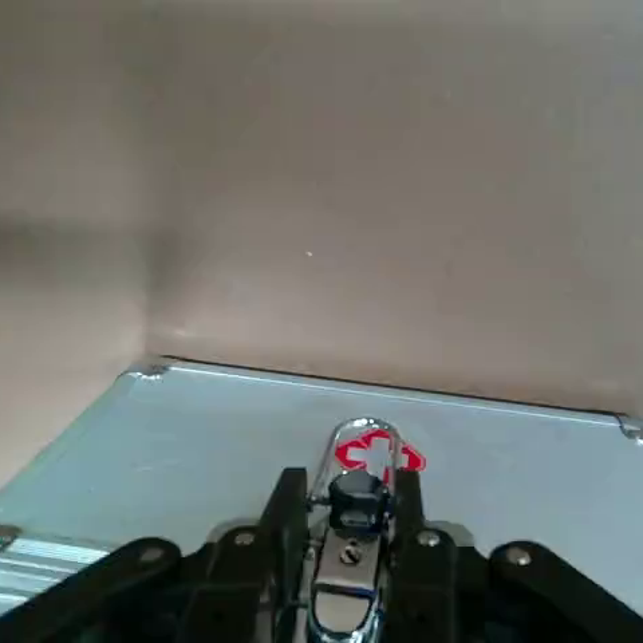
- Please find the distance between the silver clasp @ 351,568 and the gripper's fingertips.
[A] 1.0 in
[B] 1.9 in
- [A]
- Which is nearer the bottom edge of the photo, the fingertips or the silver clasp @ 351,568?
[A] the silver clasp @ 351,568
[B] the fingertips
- [A]
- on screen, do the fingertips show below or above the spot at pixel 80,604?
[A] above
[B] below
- [A]
